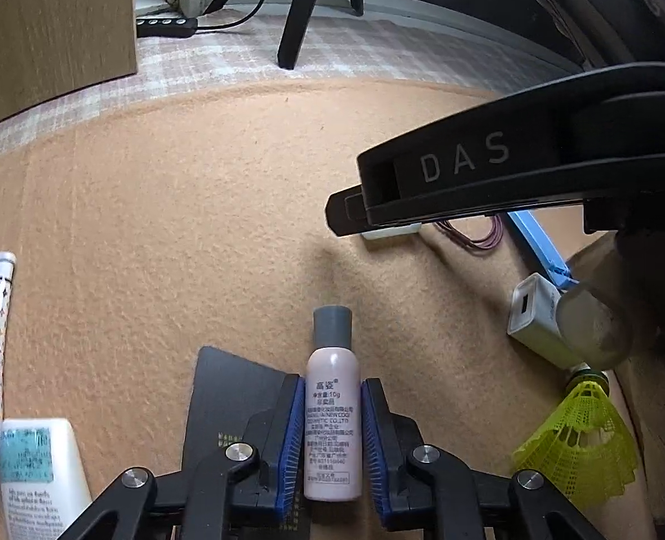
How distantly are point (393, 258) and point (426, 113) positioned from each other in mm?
145

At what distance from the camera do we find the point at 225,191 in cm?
16.1

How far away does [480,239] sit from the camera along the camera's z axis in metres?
0.19

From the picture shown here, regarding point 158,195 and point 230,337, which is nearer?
point 230,337

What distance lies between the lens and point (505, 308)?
174 mm

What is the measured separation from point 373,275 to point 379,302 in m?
0.01

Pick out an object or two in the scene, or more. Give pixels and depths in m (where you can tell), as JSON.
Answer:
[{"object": "white charger block", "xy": [536, 319], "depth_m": 0.149}, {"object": "orange felt mat", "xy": [161, 226], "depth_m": 0.145}, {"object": "yellow shuttlecock", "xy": [578, 446], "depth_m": 0.130}, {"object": "black card", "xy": [229, 406], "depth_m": 0.118}, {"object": "small pink bottle", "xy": [333, 432], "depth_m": 0.105}, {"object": "white tube", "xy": [40, 485]}]

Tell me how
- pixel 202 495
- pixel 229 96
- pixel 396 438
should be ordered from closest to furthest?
pixel 202 495, pixel 396 438, pixel 229 96

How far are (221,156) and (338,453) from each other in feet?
0.50

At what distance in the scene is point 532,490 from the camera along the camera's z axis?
0.06 m

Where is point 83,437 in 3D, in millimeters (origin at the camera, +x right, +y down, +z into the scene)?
(-96, 62, 95)

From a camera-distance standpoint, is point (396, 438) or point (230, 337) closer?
point (396, 438)

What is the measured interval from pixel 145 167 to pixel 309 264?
102mm

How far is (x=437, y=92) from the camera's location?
267 mm

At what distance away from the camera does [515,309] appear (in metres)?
0.17

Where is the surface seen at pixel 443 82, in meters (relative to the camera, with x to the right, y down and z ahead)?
(0.106, -0.183, 0.287)

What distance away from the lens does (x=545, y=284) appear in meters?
0.16

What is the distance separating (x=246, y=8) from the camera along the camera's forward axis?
272 millimetres
